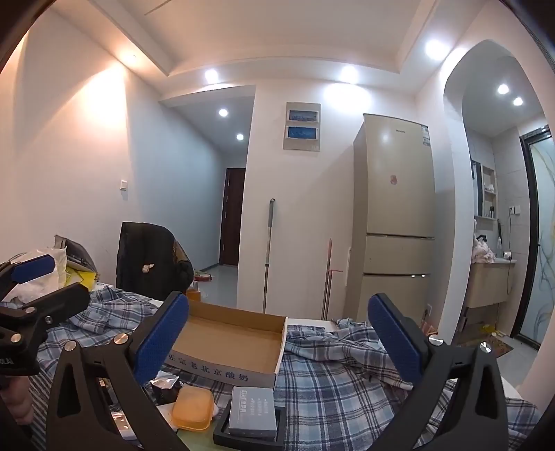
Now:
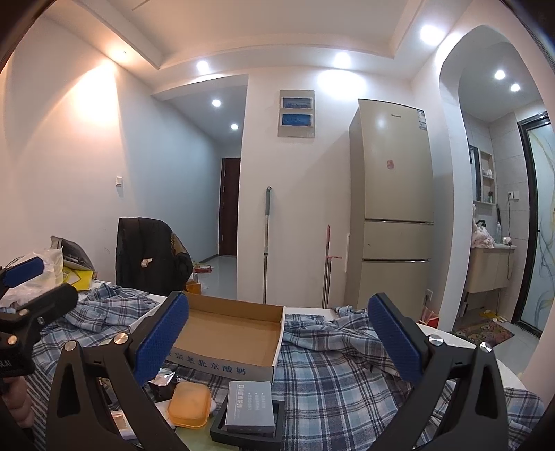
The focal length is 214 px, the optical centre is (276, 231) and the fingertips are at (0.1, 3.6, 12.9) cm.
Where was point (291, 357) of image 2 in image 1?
[292, 366]
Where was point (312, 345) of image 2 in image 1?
[312, 355]
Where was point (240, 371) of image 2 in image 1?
[243, 378]
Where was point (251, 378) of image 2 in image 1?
[254, 384]
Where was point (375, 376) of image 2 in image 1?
[374, 386]
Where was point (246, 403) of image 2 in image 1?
[249, 408]
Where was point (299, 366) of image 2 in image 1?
[300, 375]
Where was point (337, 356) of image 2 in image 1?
[337, 366]
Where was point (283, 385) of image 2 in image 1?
[284, 393]
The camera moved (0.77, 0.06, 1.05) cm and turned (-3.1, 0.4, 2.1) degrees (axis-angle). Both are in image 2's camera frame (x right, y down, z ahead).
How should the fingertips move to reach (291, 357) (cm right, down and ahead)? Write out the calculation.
Same point in image 1: (292, 366)
Lens distortion: too large to triangulate
Depth by eye ≈ 30.7 cm
Right of the camera ≈ 2.5 cm
Down from the camera ≈ 20.6 cm
From the fingertips = (right, down, depth) − fingertips = (2.5, 20.6, 30.7) − (0.1, 3.6, 12.9) = (2.4, 17.0, 17.8) cm
Would closing now pinch that exact spot? no
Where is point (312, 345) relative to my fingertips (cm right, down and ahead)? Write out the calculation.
Same point in image 1: (312, 355)
Lens distortion: too large to triangulate
Depth by eye ≈ 33.4 cm
Right of the camera ≈ 6.2 cm
Down from the camera ≈ 19.9 cm
From the fingertips = (right, down, depth) − fingertips = (6.2, 19.9, 33.4) − (0.1, 3.6, 12.9) = (6.1, 16.3, 20.5) cm
Would closing now pinch that exact spot? no
